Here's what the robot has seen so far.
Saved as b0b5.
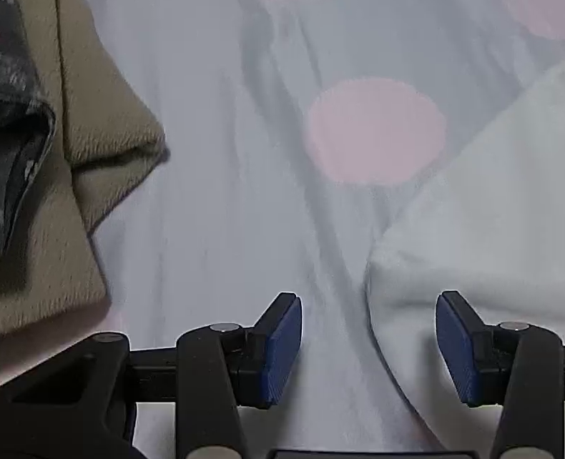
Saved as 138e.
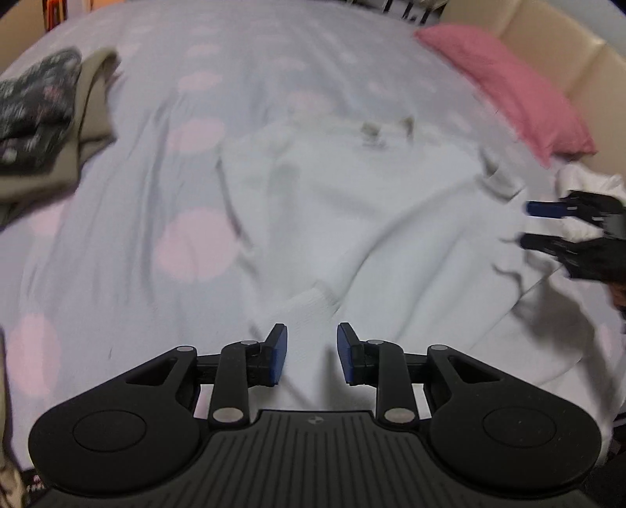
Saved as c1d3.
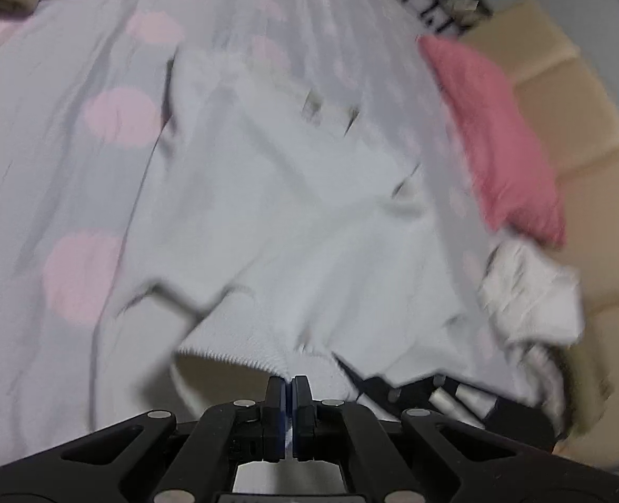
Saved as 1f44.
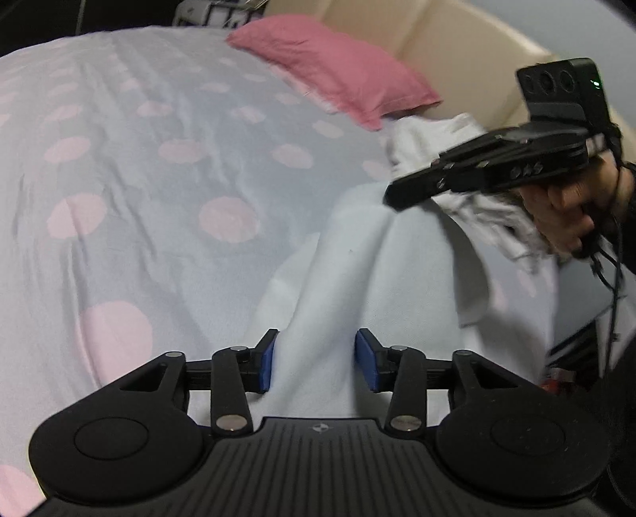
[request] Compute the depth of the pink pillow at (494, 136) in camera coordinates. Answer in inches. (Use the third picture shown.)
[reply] 37.1 inches.
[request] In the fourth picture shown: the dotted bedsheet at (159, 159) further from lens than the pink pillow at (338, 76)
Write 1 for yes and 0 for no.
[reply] 0
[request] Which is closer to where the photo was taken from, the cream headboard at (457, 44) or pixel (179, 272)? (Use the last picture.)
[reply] Pixel (179, 272).
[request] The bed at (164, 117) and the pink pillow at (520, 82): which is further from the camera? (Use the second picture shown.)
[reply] The pink pillow.
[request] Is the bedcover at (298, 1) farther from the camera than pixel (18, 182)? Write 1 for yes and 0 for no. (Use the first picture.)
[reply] 1
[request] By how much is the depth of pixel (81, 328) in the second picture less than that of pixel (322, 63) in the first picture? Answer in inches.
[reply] 4.2 inches.
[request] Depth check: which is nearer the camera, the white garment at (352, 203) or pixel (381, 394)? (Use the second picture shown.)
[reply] Pixel (381, 394).
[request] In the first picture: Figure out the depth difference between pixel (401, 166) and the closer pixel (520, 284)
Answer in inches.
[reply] 1.6 inches.
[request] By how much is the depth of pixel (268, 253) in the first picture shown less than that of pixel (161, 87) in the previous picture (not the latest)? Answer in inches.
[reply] 4.9 inches.
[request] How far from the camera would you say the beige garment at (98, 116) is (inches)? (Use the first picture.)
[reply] 8.4 inches.
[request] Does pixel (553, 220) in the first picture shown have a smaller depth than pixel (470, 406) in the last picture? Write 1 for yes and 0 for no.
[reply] 0
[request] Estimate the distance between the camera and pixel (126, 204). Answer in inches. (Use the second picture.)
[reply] 8.9 inches.
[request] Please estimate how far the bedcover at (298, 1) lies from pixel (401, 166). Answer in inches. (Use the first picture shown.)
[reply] 5.3 inches.
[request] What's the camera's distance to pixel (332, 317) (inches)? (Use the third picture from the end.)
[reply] 8.6 inches.
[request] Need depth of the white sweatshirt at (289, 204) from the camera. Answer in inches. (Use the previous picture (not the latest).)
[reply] 15.4 inches.
